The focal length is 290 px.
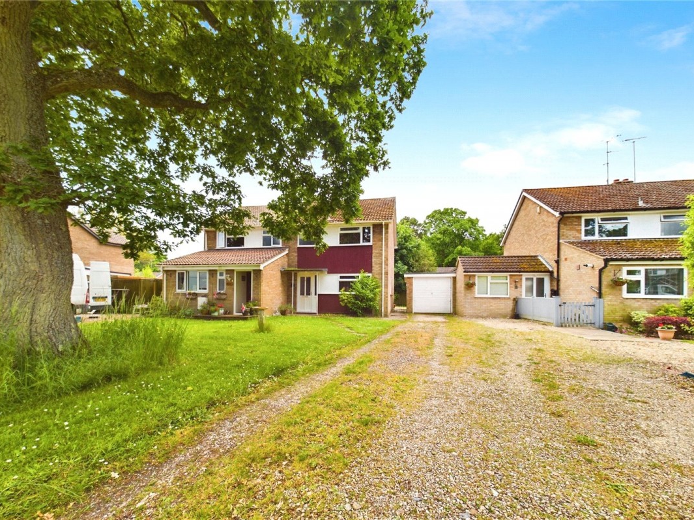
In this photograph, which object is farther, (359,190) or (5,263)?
(359,190)

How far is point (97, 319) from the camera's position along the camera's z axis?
6423 mm

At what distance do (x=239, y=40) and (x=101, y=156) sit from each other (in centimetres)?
336

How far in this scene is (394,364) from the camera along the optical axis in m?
6.85

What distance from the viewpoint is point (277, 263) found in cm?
1895

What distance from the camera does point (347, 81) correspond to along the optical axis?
5522 mm

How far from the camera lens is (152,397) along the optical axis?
418 centimetres

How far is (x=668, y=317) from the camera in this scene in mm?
12330

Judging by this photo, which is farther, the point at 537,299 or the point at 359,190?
the point at 537,299

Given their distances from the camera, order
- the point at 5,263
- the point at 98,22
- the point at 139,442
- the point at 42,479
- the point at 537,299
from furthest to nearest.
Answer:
the point at 537,299, the point at 98,22, the point at 5,263, the point at 139,442, the point at 42,479

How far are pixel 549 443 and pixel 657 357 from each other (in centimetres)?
760

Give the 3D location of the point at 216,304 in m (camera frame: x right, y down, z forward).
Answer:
(-7.99, 2.69, 17.56)

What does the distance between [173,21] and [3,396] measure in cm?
812

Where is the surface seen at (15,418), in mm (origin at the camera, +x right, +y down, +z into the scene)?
(-3931, 1873, 3341)

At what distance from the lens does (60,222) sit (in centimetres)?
485

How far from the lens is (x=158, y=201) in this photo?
14.9 feet

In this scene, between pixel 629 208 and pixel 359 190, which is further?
pixel 629 208

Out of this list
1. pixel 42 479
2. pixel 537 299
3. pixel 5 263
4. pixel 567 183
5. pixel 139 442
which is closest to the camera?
pixel 42 479

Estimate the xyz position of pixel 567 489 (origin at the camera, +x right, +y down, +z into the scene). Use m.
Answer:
(1.92, 2.01, 2.63)

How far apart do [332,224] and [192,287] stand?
10.0 meters

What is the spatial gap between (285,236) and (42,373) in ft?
18.7

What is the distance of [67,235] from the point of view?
5.04m

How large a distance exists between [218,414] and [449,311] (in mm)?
20516
